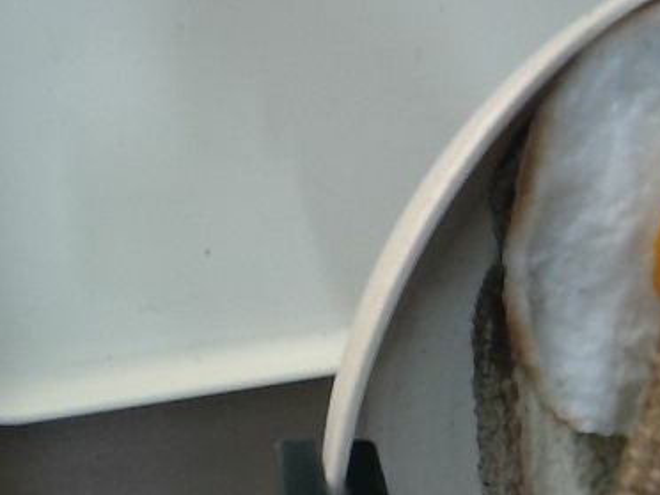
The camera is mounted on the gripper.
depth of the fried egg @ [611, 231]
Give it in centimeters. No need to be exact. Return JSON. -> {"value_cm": 18}
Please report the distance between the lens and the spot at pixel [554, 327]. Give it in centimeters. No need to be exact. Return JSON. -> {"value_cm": 18}
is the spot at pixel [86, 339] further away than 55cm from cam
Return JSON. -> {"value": false}
